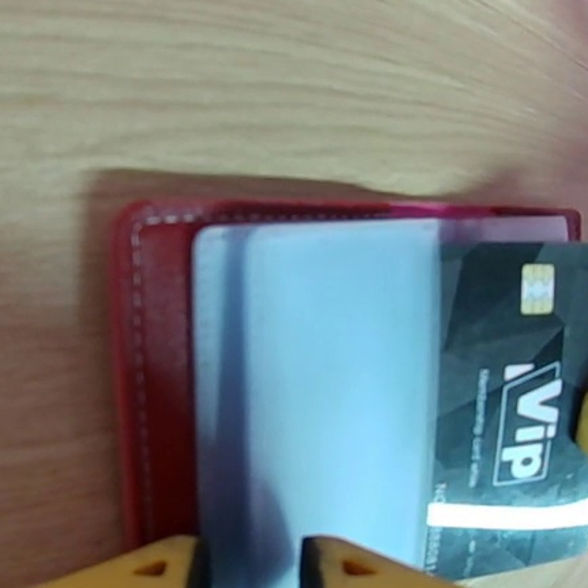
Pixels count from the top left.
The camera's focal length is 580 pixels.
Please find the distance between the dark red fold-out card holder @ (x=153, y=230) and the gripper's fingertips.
About 6 centimetres

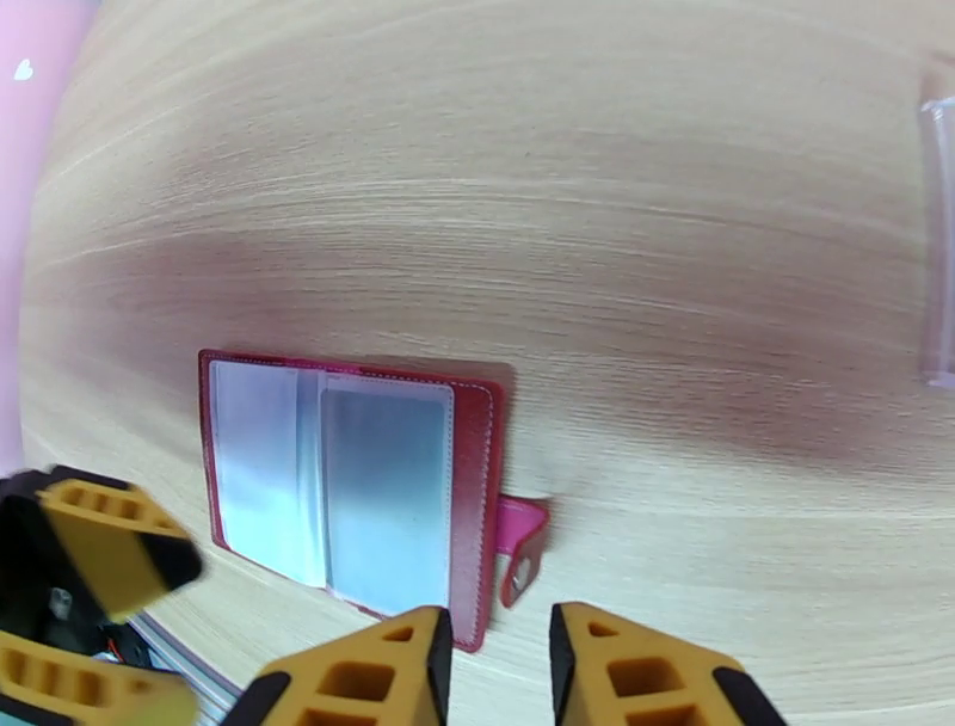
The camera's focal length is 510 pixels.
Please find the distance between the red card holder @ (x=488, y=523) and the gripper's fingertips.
About 8 centimetres

